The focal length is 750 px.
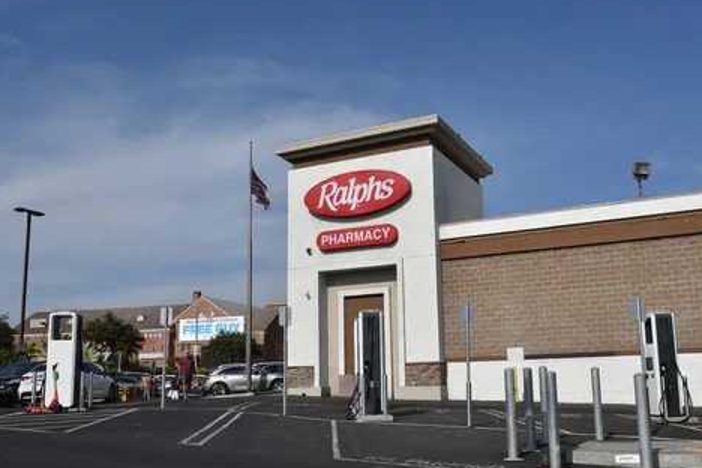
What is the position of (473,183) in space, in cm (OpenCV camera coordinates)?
(469, -192, 2886)

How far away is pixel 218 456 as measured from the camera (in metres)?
11.4

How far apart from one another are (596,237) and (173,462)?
15.4 metres

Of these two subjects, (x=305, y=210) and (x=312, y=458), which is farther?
(x=305, y=210)

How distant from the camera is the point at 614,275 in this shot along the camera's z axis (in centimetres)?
2180

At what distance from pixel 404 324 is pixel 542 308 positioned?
14.6ft

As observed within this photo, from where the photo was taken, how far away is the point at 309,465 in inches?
410

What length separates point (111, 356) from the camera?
75.3m

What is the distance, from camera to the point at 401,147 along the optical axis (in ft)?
84.0

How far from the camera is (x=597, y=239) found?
2212 cm

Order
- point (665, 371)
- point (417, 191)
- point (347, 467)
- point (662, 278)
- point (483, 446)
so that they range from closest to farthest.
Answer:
point (347, 467), point (483, 446), point (665, 371), point (662, 278), point (417, 191)

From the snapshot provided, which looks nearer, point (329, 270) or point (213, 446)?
point (213, 446)

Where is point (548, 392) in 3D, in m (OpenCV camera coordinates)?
(2.75, 2.20, 10.38)

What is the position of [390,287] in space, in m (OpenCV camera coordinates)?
(1.35, 1.81, 25.47)

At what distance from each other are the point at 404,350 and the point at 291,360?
4.48 m

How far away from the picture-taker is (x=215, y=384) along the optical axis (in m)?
34.0

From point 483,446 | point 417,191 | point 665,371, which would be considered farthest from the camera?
point 417,191

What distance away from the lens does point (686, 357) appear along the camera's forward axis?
2043cm

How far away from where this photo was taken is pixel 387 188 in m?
25.2

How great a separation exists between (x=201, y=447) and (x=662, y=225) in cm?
1488

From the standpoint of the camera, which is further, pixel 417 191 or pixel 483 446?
pixel 417 191

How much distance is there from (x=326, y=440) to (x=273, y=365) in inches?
978

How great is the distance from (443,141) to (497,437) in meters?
14.0
